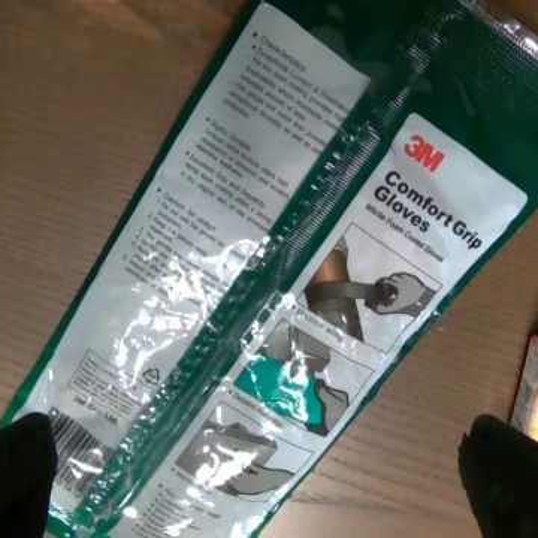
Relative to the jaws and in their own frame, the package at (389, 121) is 5.0 cm right, 4.3 cm up and 11.4 cm forward.
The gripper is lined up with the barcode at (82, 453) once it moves 7.9 cm left and 10.3 cm down.
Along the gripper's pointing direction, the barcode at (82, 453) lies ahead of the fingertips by 9.3 cm.
